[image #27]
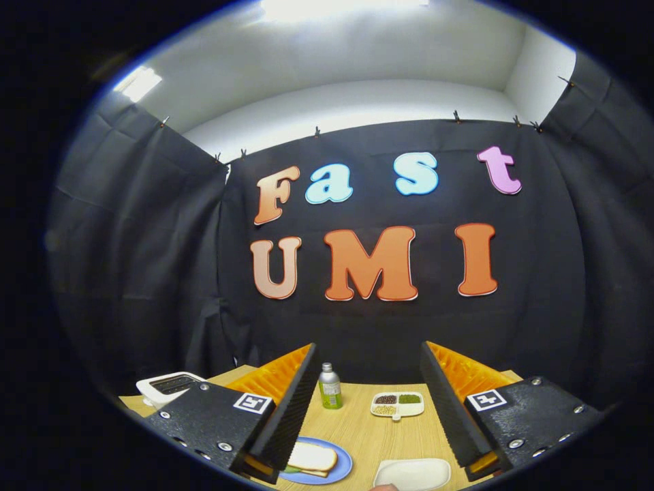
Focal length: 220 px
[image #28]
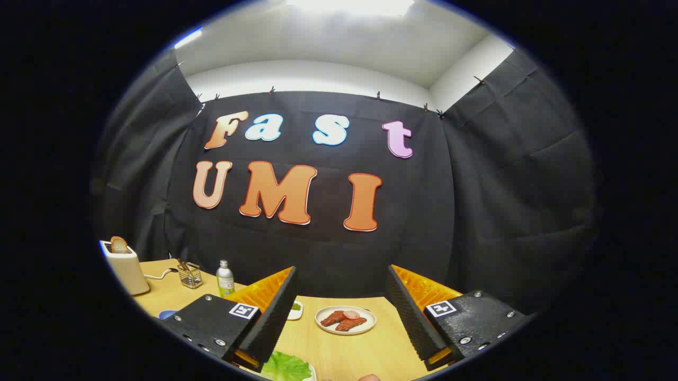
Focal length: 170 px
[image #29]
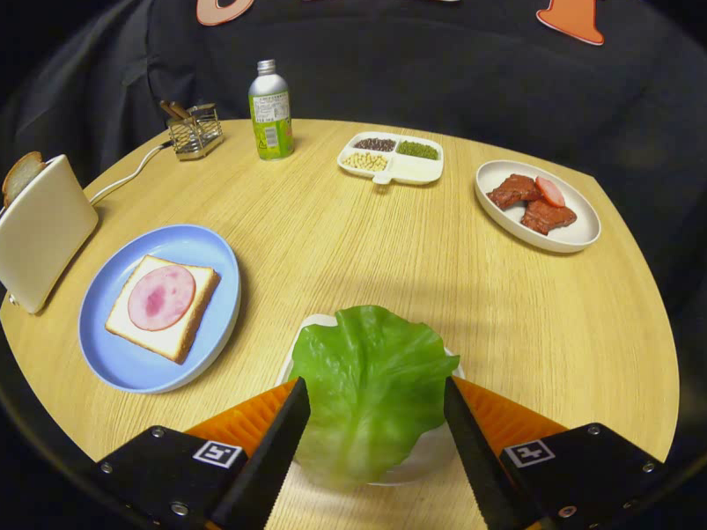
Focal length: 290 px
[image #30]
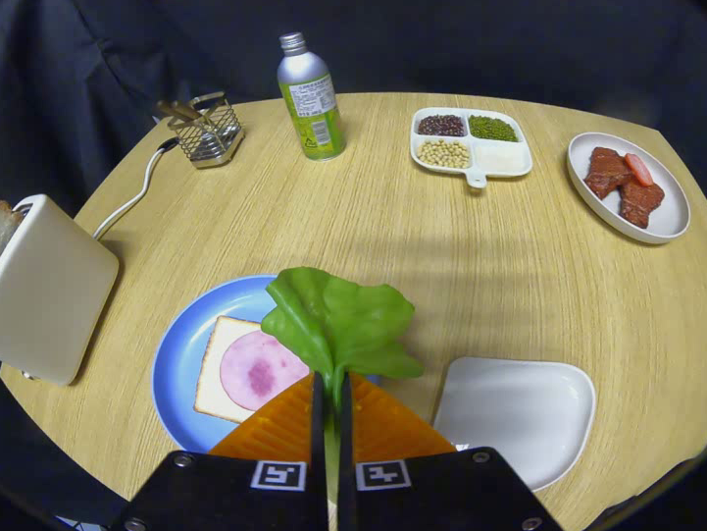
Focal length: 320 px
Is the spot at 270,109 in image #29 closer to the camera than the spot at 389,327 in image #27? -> Yes.
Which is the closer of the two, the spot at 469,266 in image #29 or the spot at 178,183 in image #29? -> The spot at 469,266 in image #29.
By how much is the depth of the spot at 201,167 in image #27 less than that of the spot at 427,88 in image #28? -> 40.2 cm.
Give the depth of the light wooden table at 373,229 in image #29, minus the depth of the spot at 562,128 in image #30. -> -5.9 cm.
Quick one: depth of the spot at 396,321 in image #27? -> Roughly 76.3 cm.
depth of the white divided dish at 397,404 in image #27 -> Roughly 46.7 cm.
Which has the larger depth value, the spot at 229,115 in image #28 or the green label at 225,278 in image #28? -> The spot at 229,115 in image #28.
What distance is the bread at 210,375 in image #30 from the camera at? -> Roughly 24.1 cm.
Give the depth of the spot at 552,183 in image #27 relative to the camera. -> Roughly 57.4 cm.
